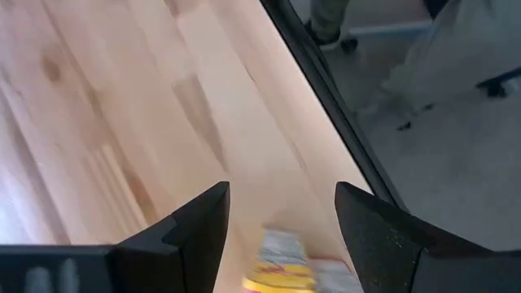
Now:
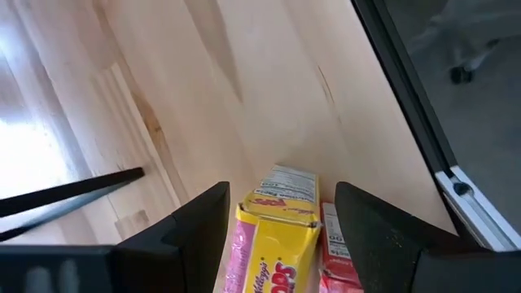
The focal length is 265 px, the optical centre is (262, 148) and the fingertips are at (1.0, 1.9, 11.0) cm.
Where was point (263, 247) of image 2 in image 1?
out of view
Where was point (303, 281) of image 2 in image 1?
out of view
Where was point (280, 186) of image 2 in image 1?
[275, 253]
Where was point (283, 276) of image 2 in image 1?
out of view
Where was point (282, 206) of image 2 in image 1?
[283, 272]
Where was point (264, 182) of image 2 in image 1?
[260, 251]
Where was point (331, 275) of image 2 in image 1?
out of view
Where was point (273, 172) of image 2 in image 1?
[264, 237]
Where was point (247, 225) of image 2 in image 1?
[257, 292]
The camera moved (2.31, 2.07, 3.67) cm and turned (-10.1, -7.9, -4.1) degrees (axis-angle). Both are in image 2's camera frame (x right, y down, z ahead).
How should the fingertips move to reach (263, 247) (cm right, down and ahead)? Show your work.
Same point in image 1: out of view, so can't triangulate
Depth by eye ≈ 14.1 cm
Right of the camera = (x - centre x) · depth / focal length = (263 - 262) · 14.1 / 265 = 0.1 cm
Down from the camera = (y - centre y) · depth / focal length = (247 - 148) · 14.1 / 265 = 5.3 cm
Offset = (right, down, depth) - fingertips = (0.1, 5.3, 14.1) - (1.0, 1.9, 11.0) = (-0.9, 3.4, 3.1) cm
Between the fingers? no
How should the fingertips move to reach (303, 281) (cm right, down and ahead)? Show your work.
Same point in image 1: out of view, so can't triangulate
Depth by eye ≈ 14.0 cm
Right of the camera = (x - centre x) · depth / focal length = (303 - 262) · 14.0 / 265 = 2.2 cm
Down from the camera = (y - centre y) · depth / focal length = (281 - 148) · 14.0 / 265 = 7.0 cm
Offset = (right, down, depth) - fingertips = (2.2, 7.0, 14.0) - (1.0, 1.9, 11.0) = (1.2, 5.1, 3.0) cm
Between the fingers? no
